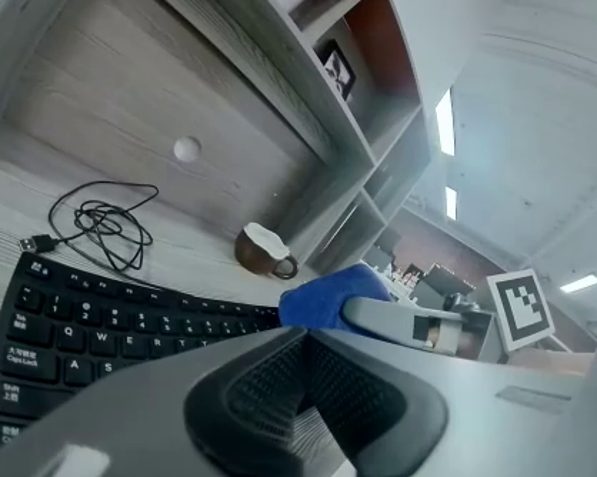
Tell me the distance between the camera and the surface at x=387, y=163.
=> 708 mm
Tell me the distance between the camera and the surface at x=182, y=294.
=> 175 mm
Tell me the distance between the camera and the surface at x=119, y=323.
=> 111 mm
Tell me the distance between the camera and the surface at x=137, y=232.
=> 241 mm
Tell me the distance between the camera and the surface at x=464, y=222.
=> 3752 mm
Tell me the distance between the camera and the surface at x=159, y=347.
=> 123 mm
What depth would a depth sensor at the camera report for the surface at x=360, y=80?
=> 442 mm
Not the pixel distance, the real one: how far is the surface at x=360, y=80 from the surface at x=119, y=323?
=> 615 mm
